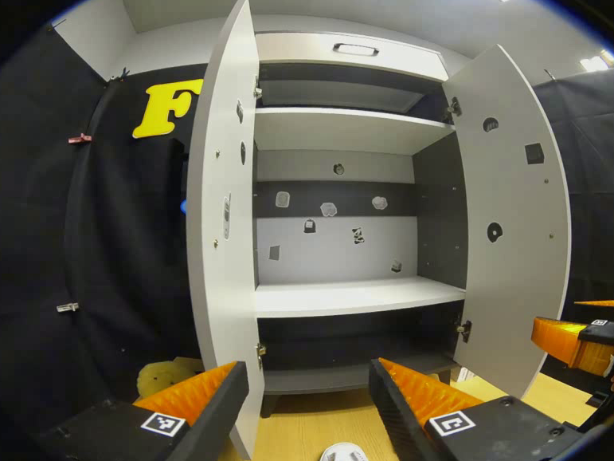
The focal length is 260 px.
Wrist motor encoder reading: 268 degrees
Query: closer one? the surface at (123, 148) / the surface at (438, 364)
Result: the surface at (438, 364)
Query: Which of the white shoe cabinet at (347, 297) or the surface at (367, 235) is the shorter distance from the camera?
Result: the white shoe cabinet at (347, 297)
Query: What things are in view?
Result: Open cabinet, stickers, yellow letter F, dark curtains, clips, orange-padded grippers
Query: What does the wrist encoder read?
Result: 268 degrees
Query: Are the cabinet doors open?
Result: Yes, both are open.
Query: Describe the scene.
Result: A tall white cabinet stands with both doors wide open, showing mostly bare shelves and small stickers on its inner surfaces. Dark fabric hangs on both sides, and there is a light wood-look floor below. Black gripper parts with orange pads reach in from the bottom of the view.
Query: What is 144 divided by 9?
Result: 144 divided by 9 is 16.
